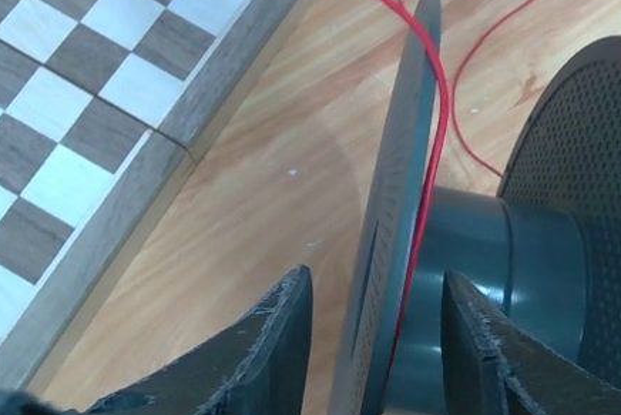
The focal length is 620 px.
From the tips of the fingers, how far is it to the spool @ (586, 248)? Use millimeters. 69 mm
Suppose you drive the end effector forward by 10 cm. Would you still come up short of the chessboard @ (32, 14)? Yes
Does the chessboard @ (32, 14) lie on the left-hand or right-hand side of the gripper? Left
